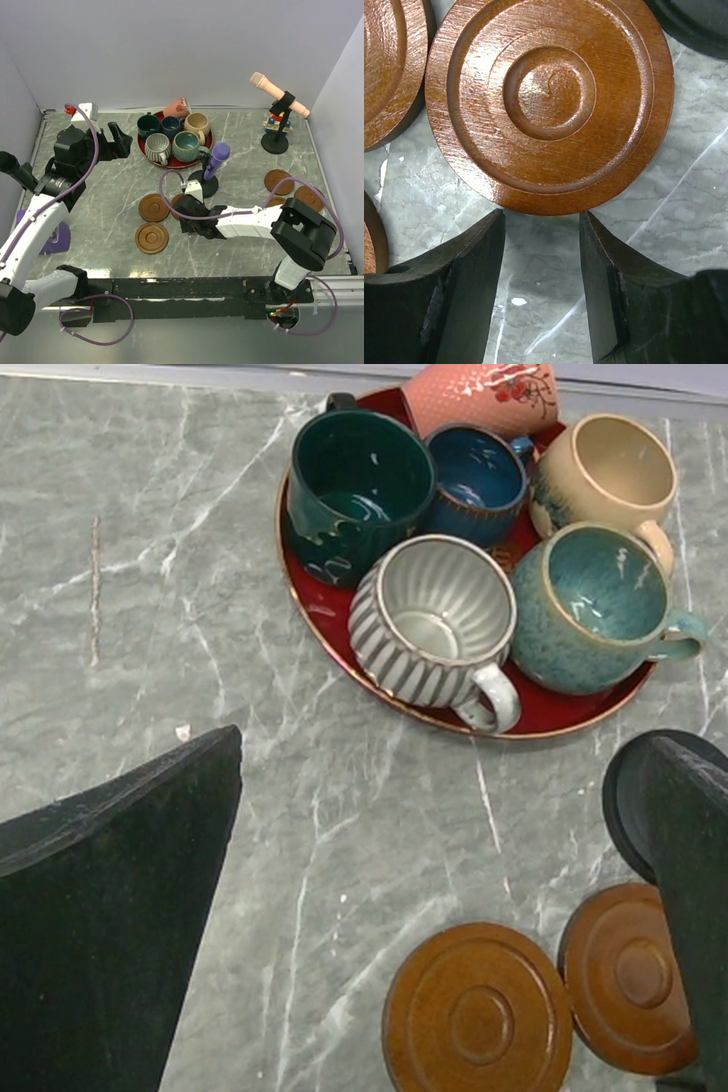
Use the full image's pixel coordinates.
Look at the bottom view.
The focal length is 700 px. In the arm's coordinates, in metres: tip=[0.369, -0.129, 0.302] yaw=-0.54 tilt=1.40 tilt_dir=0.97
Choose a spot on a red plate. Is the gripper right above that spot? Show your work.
Red plate: at (550, 722)
Going straight down, the gripper lands at: (293, 934)
Offset right in the image ≈ 0.153 m
Offset up in the image ≈ 0.143 m
Image right, in the arm's axes = (cos(yaw), sin(yaw)) = (cos(-0.54), sin(-0.54)) = (0.858, -0.514)
Image up, in the arm's axes = (-sin(yaw), cos(yaw)) = (0.514, 0.858)
Move = offset right × image right + offset up × image up = 0.153 × (0.858, -0.514) + 0.143 × (0.514, 0.858) = (0.205, 0.044) m
Target = tip + move = (0.369, -0.129) + (0.205, 0.044) = (0.574, -0.085) m
Length of the move = √(0.205² + 0.044²) = 0.210 m
Lined up (within 0.02 m)? 0.210 ≥ 0.02, so no
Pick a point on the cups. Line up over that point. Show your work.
Cups: at (435, 615)
Going straight down, the gripper lands at: (293, 934)
Offset right in the image ≈ 0.065 m
Offset up in the image ≈ 0.201 m
Image right, in the arm's axes = (cos(yaw), sin(yaw)) = (cos(-0.54), sin(-0.54)) = (0.858, -0.514)
Image up, in the arm's axes = (-sin(yaw), cos(yaw)) = (0.514, 0.858)
Move = offset right × image right + offset up × image up = 0.065 × (0.858, -0.514) + 0.201 × (0.514, 0.858) = (0.159, 0.139) m
Target = tip + move = (0.369, -0.129) + (0.159, 0.139) = (0.528, 0.010) m
Length of the move = √(0.159² + 0.139²) = 0.211 m
Lined up already (within 0.02 m)? 0.211 ≥ 0.02, so no
